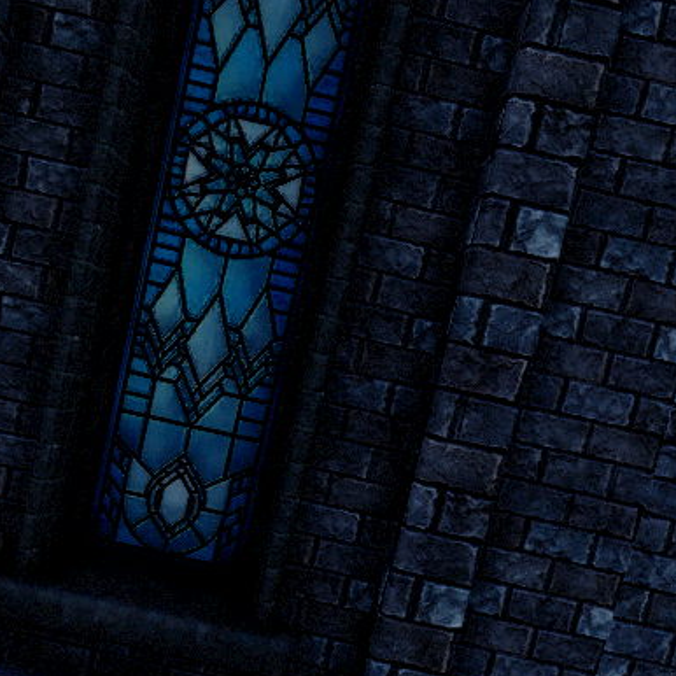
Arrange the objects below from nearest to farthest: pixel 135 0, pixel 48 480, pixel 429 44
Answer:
pixel 48 480 → pixel 135 0 → pixel 429 44

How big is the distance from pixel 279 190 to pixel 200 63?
0.83 m

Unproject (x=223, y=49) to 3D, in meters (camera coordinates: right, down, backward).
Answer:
(-0.68, -1.60, -3.42)

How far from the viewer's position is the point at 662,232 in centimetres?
310

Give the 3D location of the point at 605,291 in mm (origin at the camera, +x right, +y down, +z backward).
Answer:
(1337, -206, -3055)

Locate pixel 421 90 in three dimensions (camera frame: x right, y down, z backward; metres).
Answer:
(0.42, -1.28, -3.25)

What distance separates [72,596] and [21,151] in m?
2.42

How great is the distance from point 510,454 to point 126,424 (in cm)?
218

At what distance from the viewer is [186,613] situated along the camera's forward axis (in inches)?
112

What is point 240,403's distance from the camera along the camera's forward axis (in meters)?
3.29

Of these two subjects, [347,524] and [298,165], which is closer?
[347,524]

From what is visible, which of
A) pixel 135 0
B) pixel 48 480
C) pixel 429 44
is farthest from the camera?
pixel 429 44

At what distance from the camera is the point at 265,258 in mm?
3360

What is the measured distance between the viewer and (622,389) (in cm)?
303

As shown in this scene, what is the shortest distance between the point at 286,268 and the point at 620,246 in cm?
175

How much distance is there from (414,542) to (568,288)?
1.51m

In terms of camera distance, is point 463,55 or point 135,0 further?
point 463,55

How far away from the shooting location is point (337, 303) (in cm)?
302

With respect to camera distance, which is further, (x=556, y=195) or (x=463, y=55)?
(x=463, y=55)

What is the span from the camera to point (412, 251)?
10.5ft

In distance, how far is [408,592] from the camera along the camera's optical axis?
2798mm

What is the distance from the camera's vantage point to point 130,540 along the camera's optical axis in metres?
3.17

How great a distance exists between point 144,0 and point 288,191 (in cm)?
117
